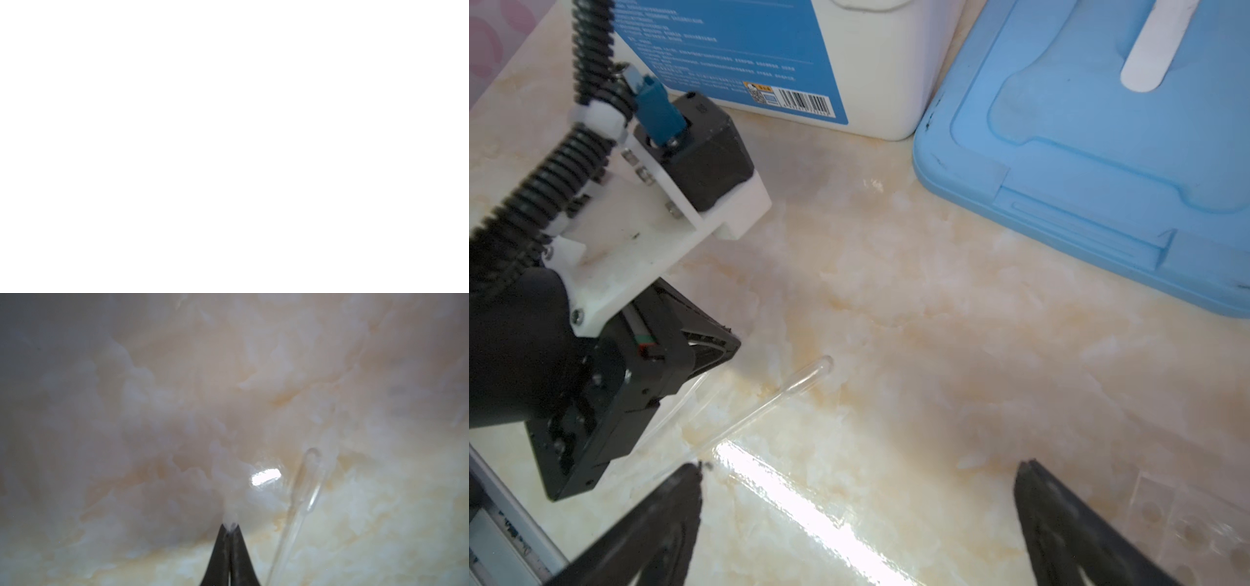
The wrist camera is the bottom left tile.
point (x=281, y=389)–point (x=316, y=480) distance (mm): 60
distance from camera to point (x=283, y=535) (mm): 112
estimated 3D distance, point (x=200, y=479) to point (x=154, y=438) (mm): 34
